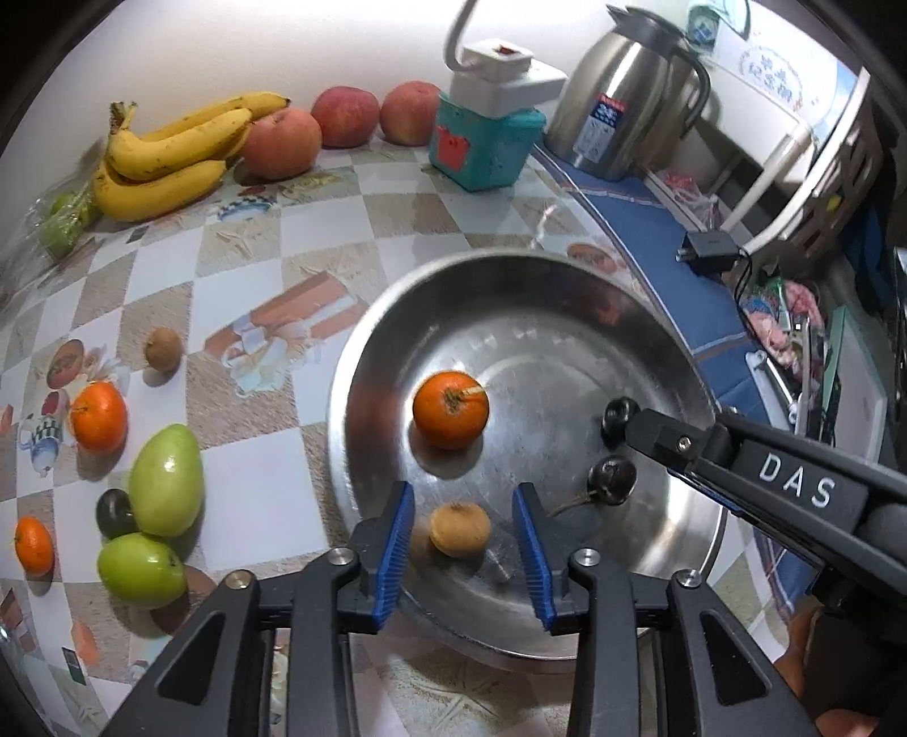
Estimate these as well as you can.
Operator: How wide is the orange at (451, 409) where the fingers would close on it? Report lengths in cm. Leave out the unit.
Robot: 3
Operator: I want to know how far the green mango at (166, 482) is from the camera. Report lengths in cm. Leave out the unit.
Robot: 11
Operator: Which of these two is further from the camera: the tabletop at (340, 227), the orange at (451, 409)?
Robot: tabletop
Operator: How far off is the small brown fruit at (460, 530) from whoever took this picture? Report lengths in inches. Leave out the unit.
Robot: 5
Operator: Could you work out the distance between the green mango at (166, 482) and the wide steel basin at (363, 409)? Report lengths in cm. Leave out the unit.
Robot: 10
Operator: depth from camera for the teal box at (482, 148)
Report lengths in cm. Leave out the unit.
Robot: 23
